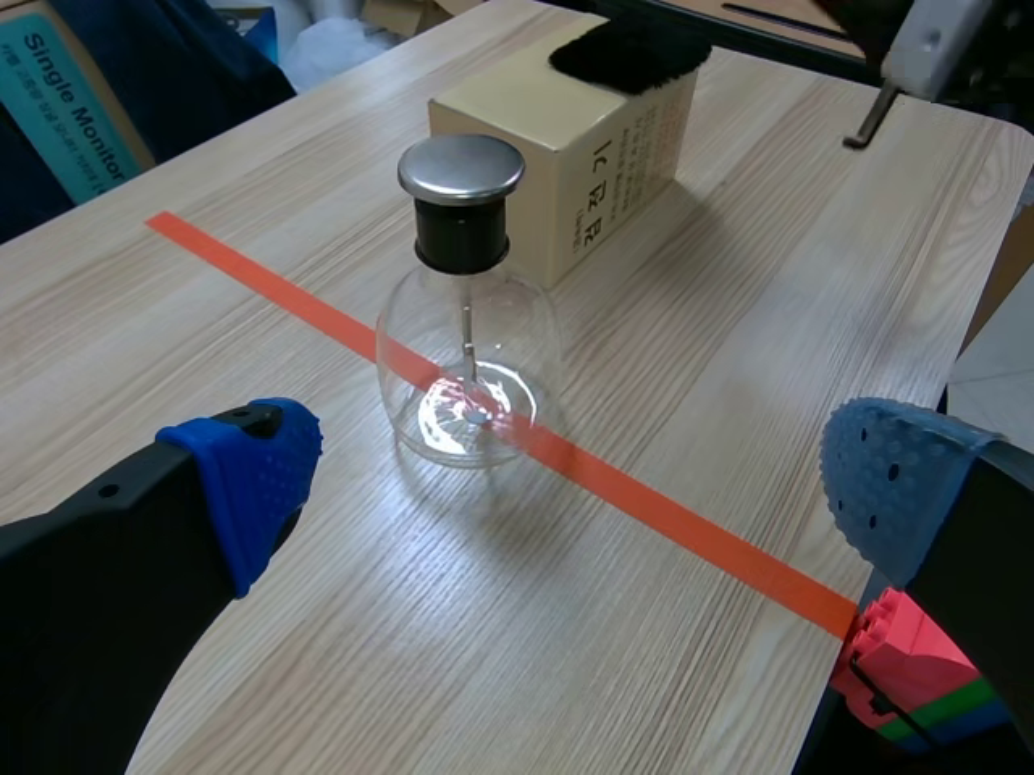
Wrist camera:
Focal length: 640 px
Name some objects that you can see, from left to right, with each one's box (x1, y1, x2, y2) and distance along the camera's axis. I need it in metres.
- monitor cardboard box: [0, 0, 153, 203]; 0.494 m
- orange tape strip: [147, 213, 856, 639]; 0.298 m
- white plastic bag: [281, 18, 396, 92]; 1.881 m
- clear glass bottle: [376, 136, 561, 468]; 0.283 m
- beige cardboard box: [430, 15, 696, 287]; 0.383 m
- black fuzzy brush: [549, 15, 711, 95]; 0.399 m
- red plastic block: [830, 589, 979, 728]; 0.258 m

